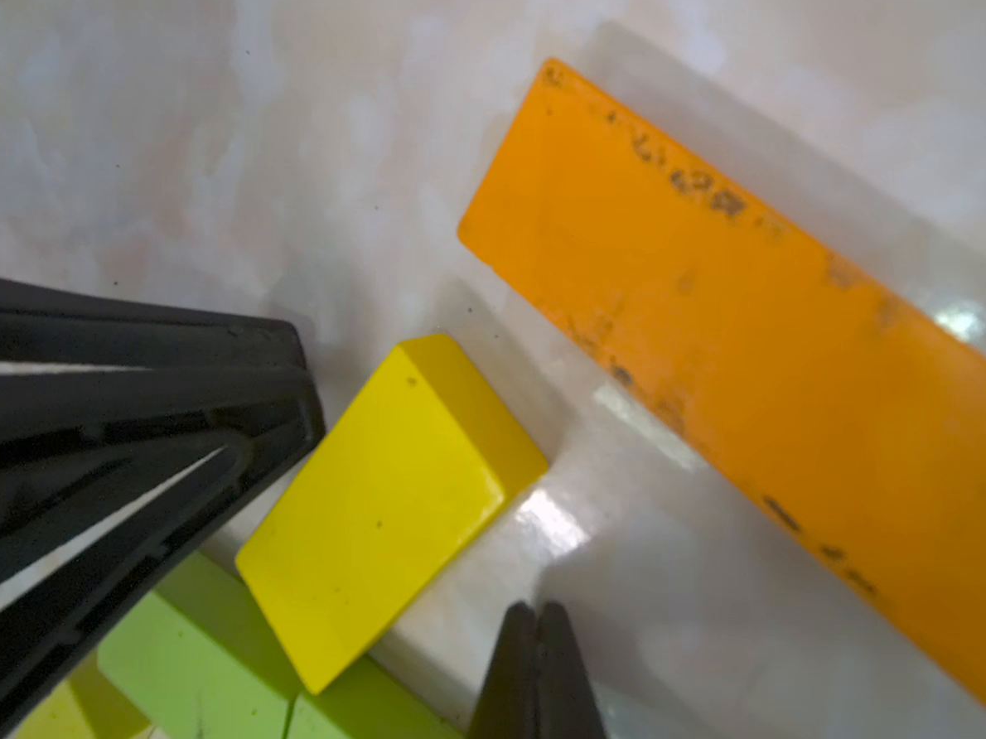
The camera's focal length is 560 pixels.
Input: Would you say the short yellow block @ 387,505 is wider than 6 cm? True or false?
Output: False
Input: Find the distance between the short yellow block @ 387,505 and the camera.
Output: 9.2 cm
